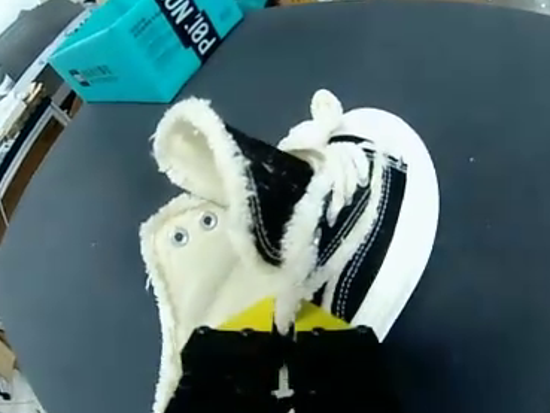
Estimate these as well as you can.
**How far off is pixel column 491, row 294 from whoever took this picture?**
16.3 cm

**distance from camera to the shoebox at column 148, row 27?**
33.6 cm

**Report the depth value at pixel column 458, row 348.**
15.7 cm

